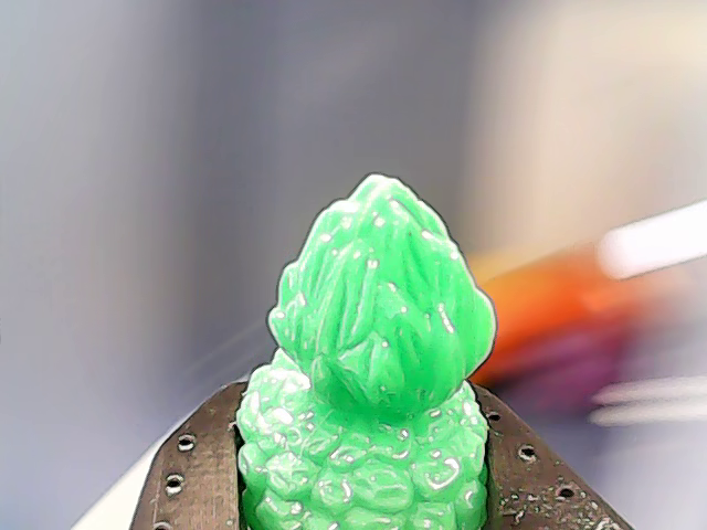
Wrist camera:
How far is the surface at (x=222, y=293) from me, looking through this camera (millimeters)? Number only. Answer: 420
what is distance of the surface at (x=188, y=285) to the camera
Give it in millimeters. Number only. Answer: 415
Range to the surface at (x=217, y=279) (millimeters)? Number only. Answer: 417
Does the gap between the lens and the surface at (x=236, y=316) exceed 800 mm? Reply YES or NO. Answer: NO
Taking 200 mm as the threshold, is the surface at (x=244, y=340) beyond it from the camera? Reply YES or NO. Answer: YES
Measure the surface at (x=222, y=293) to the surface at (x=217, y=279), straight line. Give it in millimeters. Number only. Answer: 9
